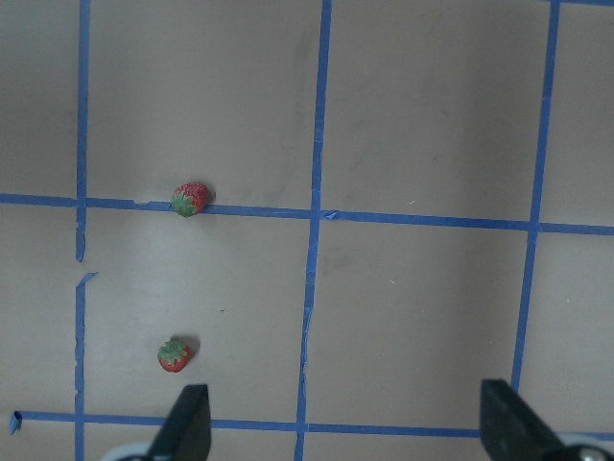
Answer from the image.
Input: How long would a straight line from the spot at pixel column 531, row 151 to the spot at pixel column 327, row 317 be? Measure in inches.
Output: approximately 11.0 in
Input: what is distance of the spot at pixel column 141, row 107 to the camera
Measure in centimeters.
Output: approximately 45.3 cm
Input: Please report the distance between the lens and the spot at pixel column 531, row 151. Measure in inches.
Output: approximately 18.5 in
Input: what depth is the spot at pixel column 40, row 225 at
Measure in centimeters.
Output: approximately 46.2 cm
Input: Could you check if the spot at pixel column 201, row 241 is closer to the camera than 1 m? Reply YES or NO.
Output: YES
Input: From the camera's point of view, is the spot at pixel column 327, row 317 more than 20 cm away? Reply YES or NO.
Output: YES
